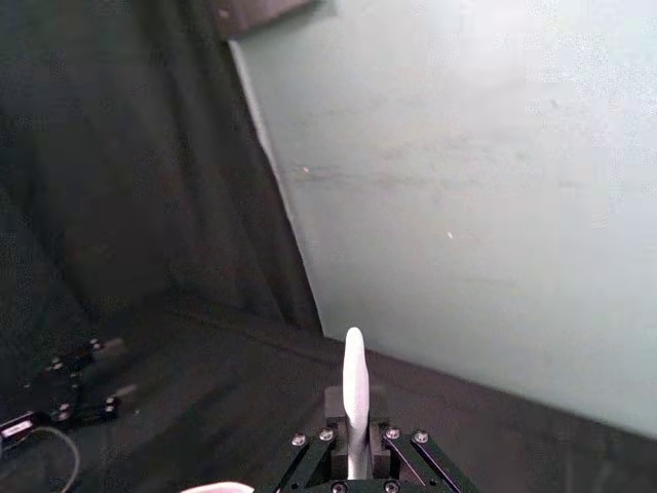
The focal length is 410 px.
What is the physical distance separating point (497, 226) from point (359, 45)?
0.375m

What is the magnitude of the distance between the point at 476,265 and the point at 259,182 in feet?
1.606

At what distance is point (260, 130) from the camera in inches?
34.83

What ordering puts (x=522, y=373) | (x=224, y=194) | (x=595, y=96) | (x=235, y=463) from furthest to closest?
(x=224, y=194), (x=522, y=373), (x=595, y=96), (x=235, y=463)

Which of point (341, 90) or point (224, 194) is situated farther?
point (224, 194)

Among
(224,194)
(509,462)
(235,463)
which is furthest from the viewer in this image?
(224,194)

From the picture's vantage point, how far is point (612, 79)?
1.592 feet

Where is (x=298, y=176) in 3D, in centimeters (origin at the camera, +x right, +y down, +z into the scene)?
(-6.6, -15.8, 90.2)

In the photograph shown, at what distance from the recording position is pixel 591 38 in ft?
1.574

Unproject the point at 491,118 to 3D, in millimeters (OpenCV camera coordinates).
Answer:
(240, -189, 593)

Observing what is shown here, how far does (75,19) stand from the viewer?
68.6 centimetres

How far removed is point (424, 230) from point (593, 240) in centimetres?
27.3

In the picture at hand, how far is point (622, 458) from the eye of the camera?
35.1 cm

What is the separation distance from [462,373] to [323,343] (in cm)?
44.6

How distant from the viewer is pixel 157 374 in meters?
0.609

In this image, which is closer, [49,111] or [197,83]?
[49,111]

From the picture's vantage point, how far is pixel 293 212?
0.970m

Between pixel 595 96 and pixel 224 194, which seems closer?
pixel 595 96

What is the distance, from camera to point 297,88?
30.95 inches

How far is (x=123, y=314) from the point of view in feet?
2.545

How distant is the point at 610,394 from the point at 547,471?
0.441 m

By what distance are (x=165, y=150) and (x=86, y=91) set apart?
165 millimetres

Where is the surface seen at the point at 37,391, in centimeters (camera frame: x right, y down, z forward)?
(-30.4, 15.2, 41.9)
